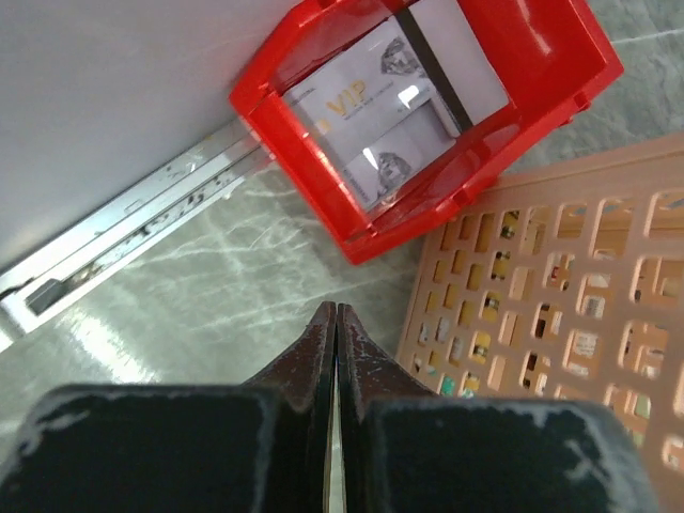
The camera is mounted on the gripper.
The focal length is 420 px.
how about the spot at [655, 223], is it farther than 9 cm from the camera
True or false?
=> true
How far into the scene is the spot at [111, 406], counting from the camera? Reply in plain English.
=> It's about 3.9 cm away.
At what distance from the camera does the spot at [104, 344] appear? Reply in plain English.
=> Its depth is about 24.9 cm.
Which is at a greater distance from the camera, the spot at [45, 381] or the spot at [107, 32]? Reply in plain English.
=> The spot at [45, 381] is the farther one.
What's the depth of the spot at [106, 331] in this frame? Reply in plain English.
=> Somewhere near 24.9 cm.
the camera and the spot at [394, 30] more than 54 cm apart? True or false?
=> false
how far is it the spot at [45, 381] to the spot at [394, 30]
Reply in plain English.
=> Somewhere around 30.0 cm.
